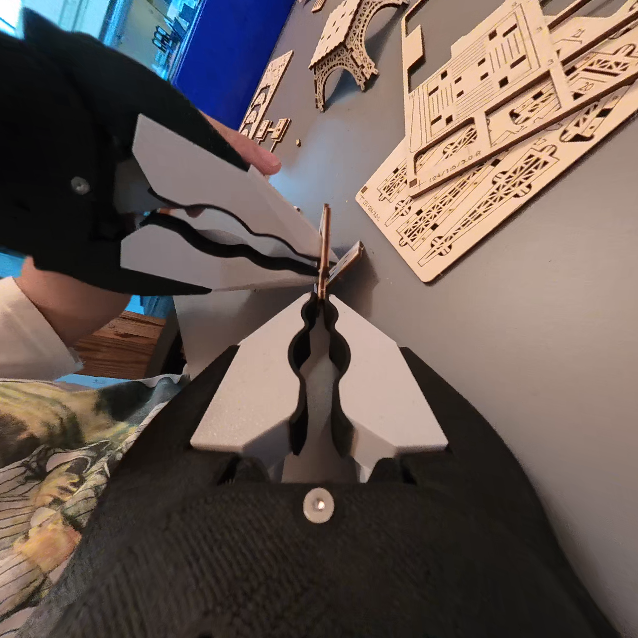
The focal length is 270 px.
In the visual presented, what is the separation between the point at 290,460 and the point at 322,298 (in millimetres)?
100

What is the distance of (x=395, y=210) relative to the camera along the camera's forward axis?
15.0 centimetres

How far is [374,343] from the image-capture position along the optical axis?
96mm

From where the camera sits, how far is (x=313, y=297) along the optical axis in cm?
12.6

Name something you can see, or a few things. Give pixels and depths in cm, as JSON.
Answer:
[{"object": "thin wooden panel", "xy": [325, 241], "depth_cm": 13.8}, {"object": "grey bench", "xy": [483, 345], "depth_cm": 10.2}]

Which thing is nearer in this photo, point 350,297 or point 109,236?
point 109,236

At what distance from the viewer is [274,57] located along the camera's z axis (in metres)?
0.42

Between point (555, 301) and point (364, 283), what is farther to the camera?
point (364, 283)

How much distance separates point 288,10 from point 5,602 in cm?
73.4

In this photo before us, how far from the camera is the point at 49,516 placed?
0.654 feet

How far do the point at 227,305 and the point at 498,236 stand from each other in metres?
0.25

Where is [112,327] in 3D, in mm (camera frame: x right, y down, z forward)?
(-639, 25, 828)

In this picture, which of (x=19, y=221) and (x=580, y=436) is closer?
(x=580, y=436)

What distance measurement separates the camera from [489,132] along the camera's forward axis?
12.0 cm

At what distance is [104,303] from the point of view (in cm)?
28.3

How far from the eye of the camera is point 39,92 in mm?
90

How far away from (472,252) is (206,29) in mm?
524

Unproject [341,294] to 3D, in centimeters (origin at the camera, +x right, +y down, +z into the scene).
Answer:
(1.4, -1.5, 16.6)
